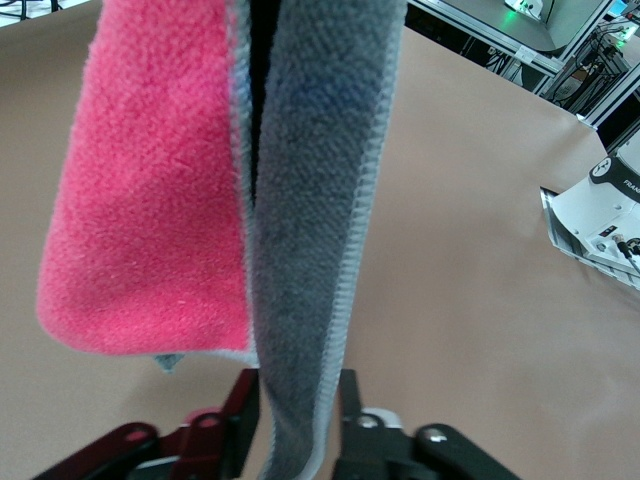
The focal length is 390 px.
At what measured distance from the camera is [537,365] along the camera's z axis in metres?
0.484

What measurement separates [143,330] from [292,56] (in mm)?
124

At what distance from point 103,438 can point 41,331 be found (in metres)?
0.277

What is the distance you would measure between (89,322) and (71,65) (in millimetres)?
566

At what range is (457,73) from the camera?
110.3cm

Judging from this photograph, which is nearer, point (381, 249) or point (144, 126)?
point (144, 126)

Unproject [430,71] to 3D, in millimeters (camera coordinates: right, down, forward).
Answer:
(287, -463, 1031)

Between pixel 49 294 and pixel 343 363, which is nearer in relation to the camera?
pixel 49 294

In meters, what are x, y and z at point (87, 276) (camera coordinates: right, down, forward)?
(-0.082, 0.011, 0.135)

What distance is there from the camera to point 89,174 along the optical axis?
0.113 metres

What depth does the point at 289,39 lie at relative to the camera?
80 millimetres

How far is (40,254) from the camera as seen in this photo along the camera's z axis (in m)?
0.362

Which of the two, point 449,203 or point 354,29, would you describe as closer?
point 354,29

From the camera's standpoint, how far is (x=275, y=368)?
0.126 meters

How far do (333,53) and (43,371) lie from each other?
0.346m

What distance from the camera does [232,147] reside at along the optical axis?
0.343 ft

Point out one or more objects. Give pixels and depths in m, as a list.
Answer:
- towel (151, 200): 0.118 m

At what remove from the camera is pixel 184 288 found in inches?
5.77
